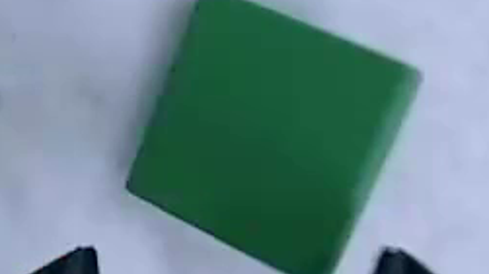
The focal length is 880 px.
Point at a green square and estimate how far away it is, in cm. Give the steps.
Position in the image: (277, 117)
Opposite edges: (222, 240), (314, 28)
Span in pixels = √((314 − 222)² + (240 − 28)²) = 231 px
Physical span ≈ 3.6 cm
Distance = focal length × physical span / span in pixels = 880 × 3.6 / 231 = 13.7 cm
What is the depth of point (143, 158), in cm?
14.4
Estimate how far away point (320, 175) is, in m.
0.136
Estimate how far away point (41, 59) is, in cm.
14.5
